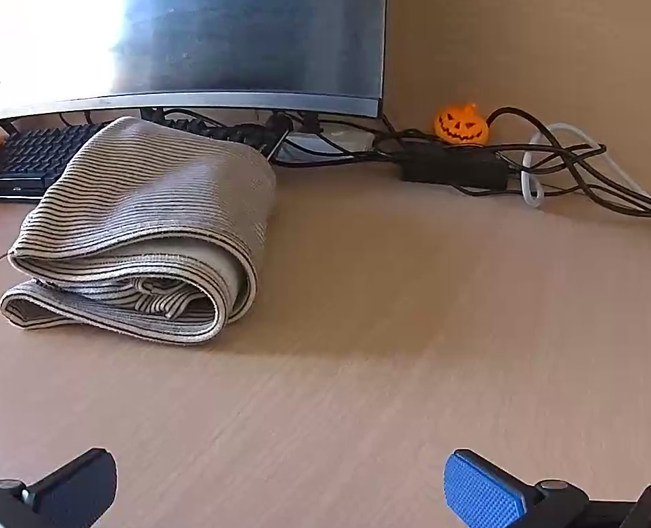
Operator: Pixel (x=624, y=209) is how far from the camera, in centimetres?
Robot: 43.0 centimetres
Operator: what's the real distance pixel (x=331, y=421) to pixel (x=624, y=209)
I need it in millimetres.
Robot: 373 millimetres
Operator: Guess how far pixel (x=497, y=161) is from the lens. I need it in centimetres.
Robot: 50.0 centimetres
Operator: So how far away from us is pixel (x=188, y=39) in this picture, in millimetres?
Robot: 469 millimetres
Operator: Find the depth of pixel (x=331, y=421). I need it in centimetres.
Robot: 23.0 centimetres
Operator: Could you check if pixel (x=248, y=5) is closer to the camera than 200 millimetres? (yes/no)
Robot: no
